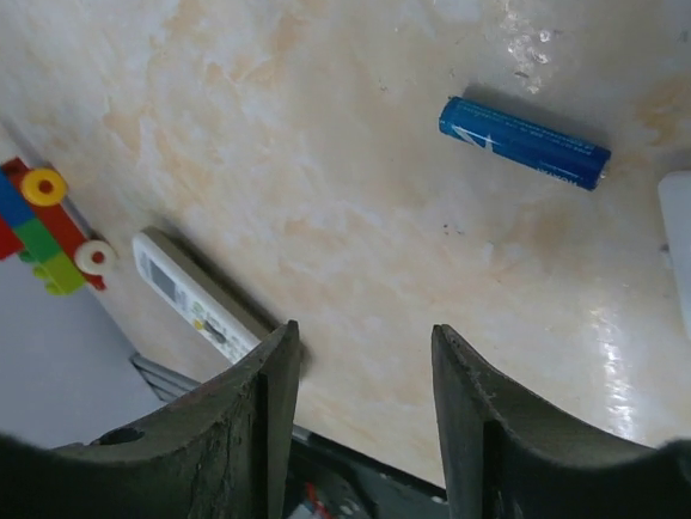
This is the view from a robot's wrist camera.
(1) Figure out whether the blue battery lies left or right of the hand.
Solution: Right.
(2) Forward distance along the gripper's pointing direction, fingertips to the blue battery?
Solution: 1.6 centimetres.
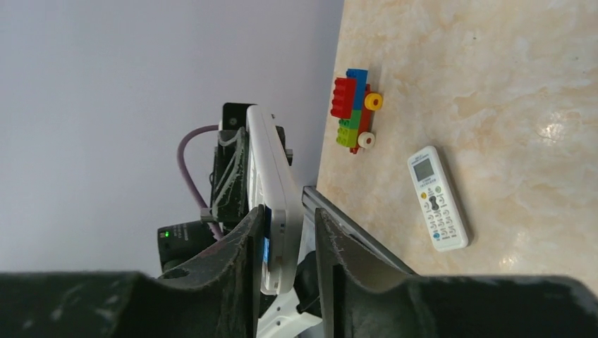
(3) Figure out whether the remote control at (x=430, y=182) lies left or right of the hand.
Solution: Right.
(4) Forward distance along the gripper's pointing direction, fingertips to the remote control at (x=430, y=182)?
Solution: 16.0 centimetres.
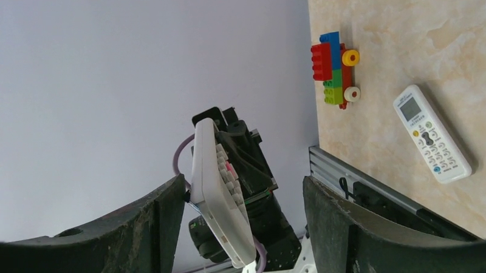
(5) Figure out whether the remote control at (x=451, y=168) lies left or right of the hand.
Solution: Right.
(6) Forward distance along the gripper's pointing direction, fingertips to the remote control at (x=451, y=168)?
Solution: 10.0 centimetres.
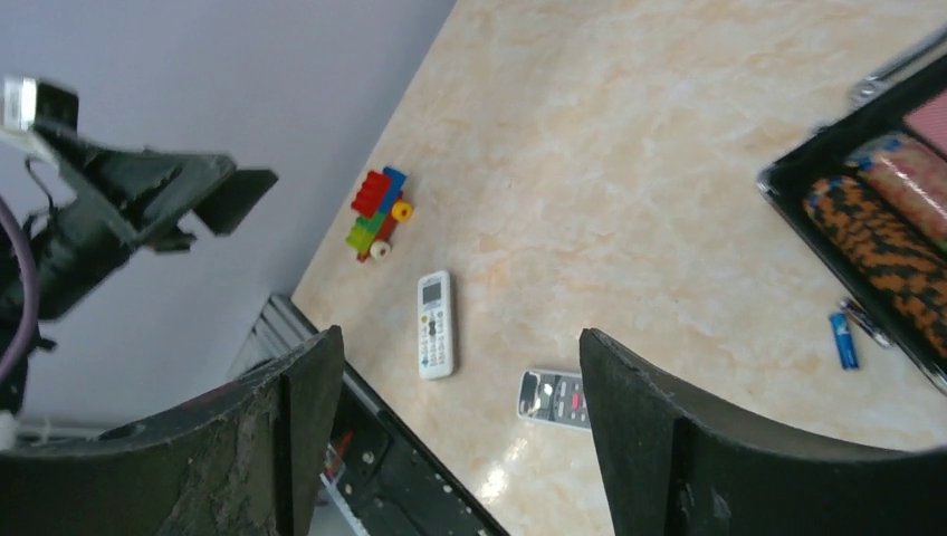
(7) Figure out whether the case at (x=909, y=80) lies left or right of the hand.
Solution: Right.
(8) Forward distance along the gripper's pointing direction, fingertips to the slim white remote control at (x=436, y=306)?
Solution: 26.8 centimetres.
